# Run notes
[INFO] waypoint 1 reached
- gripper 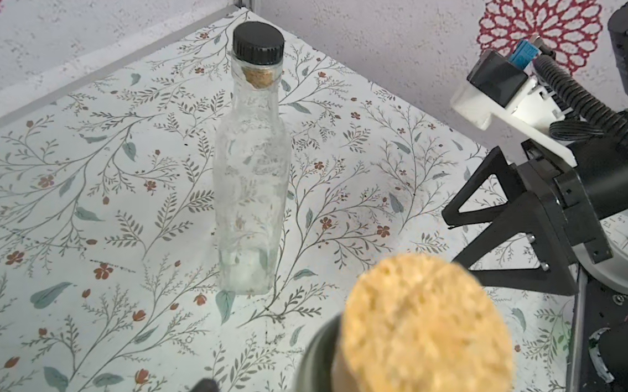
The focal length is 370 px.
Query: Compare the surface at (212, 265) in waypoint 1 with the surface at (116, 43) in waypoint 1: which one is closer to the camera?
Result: The surface at (212, 265) in waypoint 1 is closest.
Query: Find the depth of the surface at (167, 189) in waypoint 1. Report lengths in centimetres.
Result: Estimated at 46.2 cm.
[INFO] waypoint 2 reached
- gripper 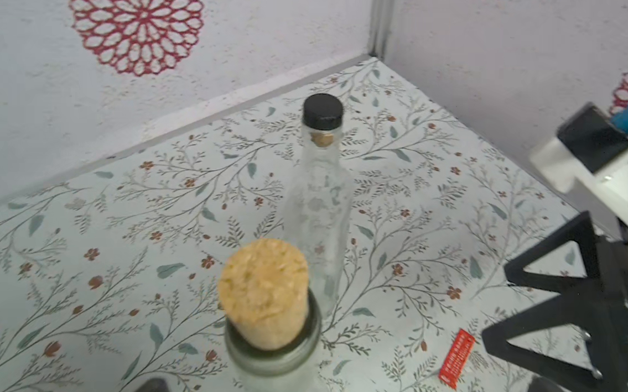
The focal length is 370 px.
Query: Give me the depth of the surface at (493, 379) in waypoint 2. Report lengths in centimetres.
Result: Roughly 39.2 cm from the viewpoint.
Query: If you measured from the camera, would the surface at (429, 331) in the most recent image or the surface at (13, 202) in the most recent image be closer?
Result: Going with the surface at (429, 331) in the most recent image.
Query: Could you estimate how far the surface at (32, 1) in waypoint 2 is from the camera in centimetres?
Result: Roughly 45.6 cm.
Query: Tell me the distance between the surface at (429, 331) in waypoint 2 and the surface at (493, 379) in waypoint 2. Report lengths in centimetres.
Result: Straight line: 8.1 cm.
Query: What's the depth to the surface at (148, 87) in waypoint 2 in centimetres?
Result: Estimated at 59.3 cm.
